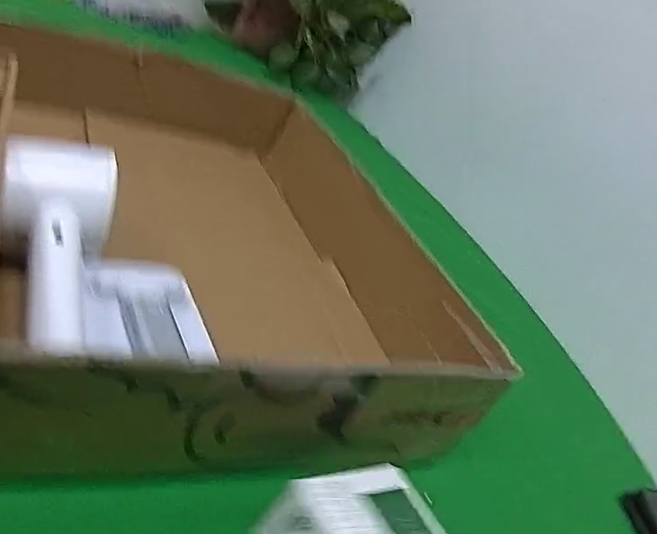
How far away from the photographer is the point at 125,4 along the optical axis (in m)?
0.833

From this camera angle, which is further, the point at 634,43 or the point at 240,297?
the point at 634,43

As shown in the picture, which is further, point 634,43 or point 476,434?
point 634,43

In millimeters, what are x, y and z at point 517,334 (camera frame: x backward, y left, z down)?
(-592, -211, 66)

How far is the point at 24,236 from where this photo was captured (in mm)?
224

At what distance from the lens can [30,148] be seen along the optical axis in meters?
0.234

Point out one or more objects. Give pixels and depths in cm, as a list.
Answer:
- small white carton (148,317): 23.6 cm
- cardboard box (13,416): 13.7 cm
- white hair dryer (58,228): 22.0 cm

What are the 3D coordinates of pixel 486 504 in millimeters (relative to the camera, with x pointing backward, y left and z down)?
(-302, -98, 137)

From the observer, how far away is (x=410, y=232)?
36.5cm

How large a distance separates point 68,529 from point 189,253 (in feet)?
0.653

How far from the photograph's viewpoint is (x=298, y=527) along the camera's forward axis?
0.599ft

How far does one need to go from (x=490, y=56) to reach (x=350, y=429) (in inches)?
31.59

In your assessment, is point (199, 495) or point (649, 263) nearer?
point (199, 495)

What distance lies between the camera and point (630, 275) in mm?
626

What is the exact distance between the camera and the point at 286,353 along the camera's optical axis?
11.97 inches

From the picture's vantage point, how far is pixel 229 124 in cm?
49.4

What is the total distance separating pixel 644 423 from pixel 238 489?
56.0cm

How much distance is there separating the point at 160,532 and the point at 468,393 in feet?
0.497
